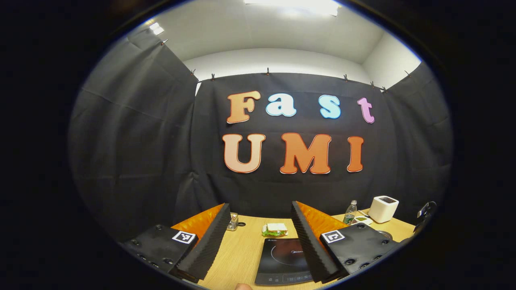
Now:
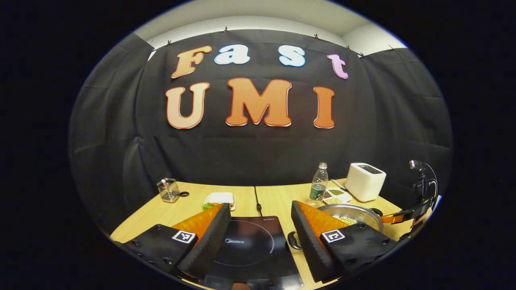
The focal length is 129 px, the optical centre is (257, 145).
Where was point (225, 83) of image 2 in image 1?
[279, 137]
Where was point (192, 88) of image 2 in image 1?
[249, 137]
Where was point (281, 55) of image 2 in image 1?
[322, 107]
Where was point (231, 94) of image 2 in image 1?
[284, 147]
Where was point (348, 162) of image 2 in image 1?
[372, 197]
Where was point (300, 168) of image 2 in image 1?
[336, 203]
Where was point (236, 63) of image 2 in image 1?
[285, 116]
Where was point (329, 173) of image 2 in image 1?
[358, 207]
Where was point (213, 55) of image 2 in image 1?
[264, 103]
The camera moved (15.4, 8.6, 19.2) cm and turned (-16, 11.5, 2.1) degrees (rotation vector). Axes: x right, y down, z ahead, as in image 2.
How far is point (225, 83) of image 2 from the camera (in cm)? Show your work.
In image 1: (279, 137)
Lens distortion: too large to triangulate
Depth ≈ 66.0 cm
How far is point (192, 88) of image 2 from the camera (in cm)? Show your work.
In image 1: (249, 137)
Lens distortion: too large to triangulate
Depth ≈ 63.9 cm
